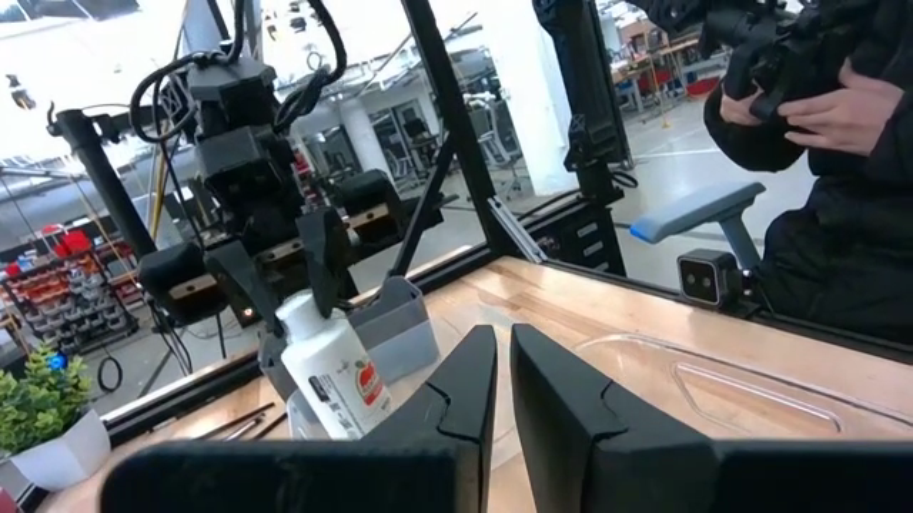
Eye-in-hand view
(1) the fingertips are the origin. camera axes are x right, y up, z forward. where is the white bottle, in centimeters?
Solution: [-10.1, -4.4, 19.9]
